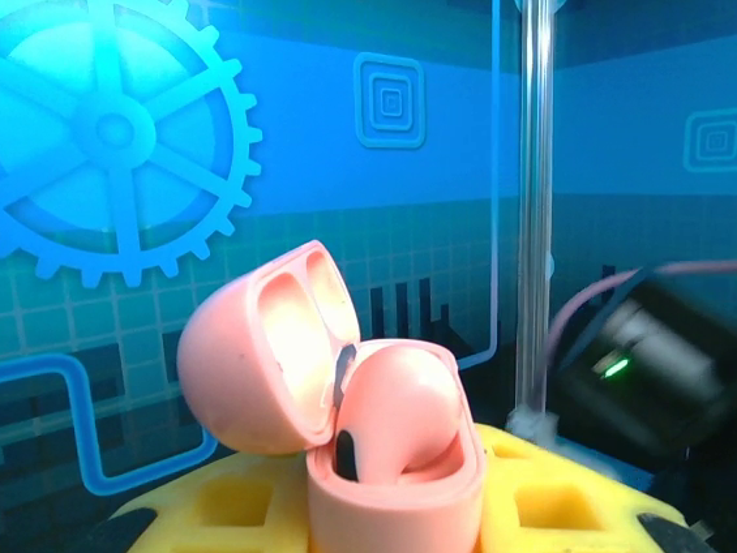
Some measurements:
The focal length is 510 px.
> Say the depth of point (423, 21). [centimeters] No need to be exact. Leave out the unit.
67
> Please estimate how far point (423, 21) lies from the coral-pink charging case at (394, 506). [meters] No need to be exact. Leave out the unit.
0.71
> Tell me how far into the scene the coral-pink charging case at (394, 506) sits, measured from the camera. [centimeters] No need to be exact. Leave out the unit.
6
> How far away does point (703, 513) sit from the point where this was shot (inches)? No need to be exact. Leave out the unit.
9
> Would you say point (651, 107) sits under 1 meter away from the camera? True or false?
true
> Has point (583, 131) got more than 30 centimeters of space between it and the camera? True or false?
true
